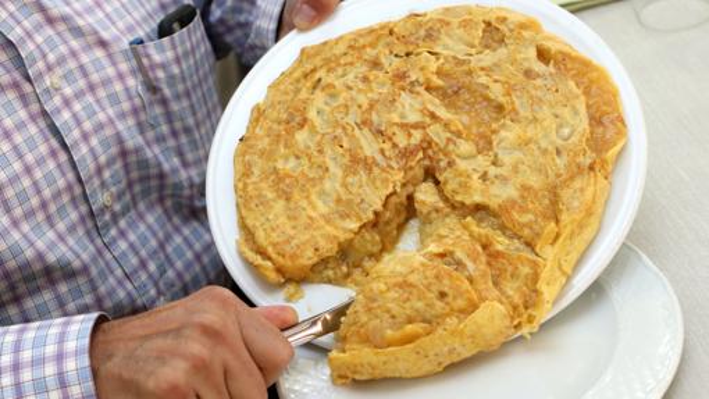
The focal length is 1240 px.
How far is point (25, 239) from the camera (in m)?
0.859
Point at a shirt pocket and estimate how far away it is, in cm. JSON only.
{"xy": [180, 102], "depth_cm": 99.4}
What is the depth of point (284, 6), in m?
1.036
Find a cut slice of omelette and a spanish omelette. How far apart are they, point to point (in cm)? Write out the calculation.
Cut slice of omelette: pixel (414, 321), depth ≈ 75.9 cm
Spanish omelette: pixel (433, 164), depth ≈ 83.8 cm
Difference in the image plane ≈ 10.0 cm
Depth difference = 83.8 - 75.9 = 7.9 cm
Straight-line distance = √(difference in the image plane² + depth difference²) = √(10.0² + 7.9²) = 12.7 cm
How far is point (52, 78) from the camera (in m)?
0.888
